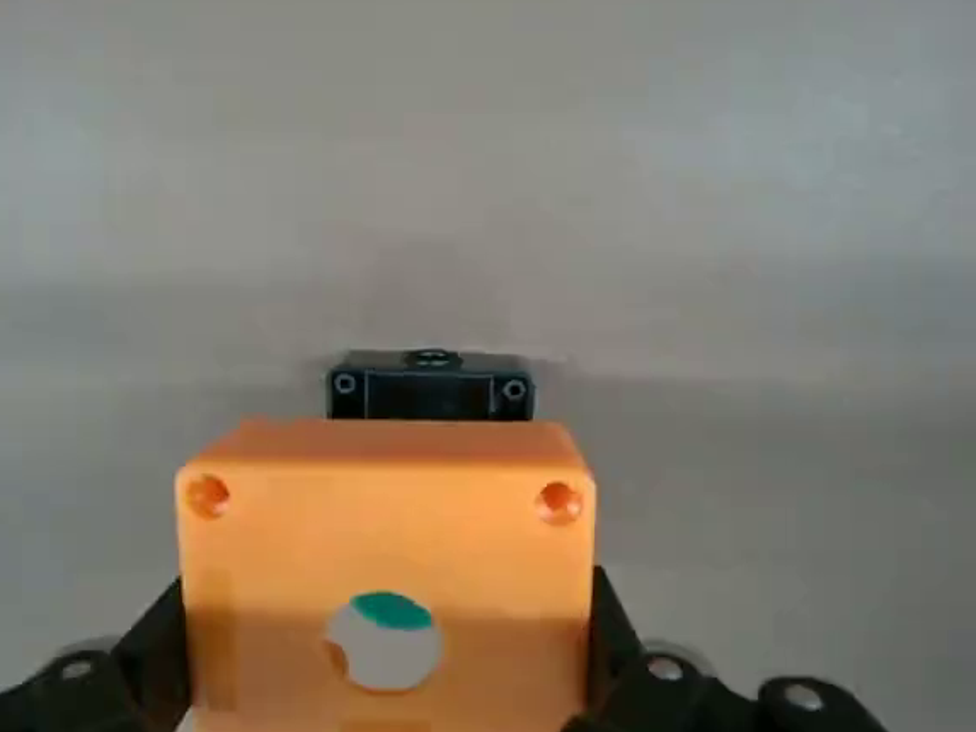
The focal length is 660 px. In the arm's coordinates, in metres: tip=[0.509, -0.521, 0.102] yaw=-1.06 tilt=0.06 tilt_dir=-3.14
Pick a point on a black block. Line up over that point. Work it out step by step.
Black block: at (430, 387)
Where the gripper would land: (398, 581)
Gap right in the image: about 0.004 m
Gap up in the image: about 0.031 m
Image right, in the arm's axes = (cos(yaw), sin(yaw)) = (cos(-1.06), sin(-1.06)) = (0.489, -0.872)
Image up, in the arm's axes = (-sin(yaw), cos(yaw)) = (0.872, 0.489)
Move = gap right * image right + gap up * image up = 0.004 * (0.489, -0.872) + 0.031 * (0.872, 0.489) = (0.029, 0.012) m
Target = tip + move = (0.509, -0.521) + (0.029, 0.012) = (0.538, -0.509) m
Length of the move = sqrt(0.029^2 + 0.012^2) = 0.031 m
Already lined up (within 0.02 m)? 0.031 >= 0.02, so no
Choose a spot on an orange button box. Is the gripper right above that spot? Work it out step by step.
Orange button box: at (384, 589)
Where the gripper would land: (398, 581)
Gap right in the image: about 0.001 m
Gap up in the image: about 0.016 m
Image right, in the arm's axes = (cos(yaw), sin(yaw)) = (cos(-1.06), sin(-1.06)) = (0.489, -0.872)
Image up, in the arm's axes = (-sin(yaw), cos(yaw)) = (0.872, 0.489)
Move = gap right * image right + gap up * image up = 0.001 * (0.489, -0.872) + 0.016 * (0.872, 0.489) = (0.014, 0.007) m
Target = tip + move = (0.509, -0.521) + (0.014, 0.007) = (0.523, -0.514) m
Length of the move = sqrt(0.014^2 + 0.007^2) = 0.016 m
Lined up (within 0.02 m)? 0.016 < 0.02, so yes
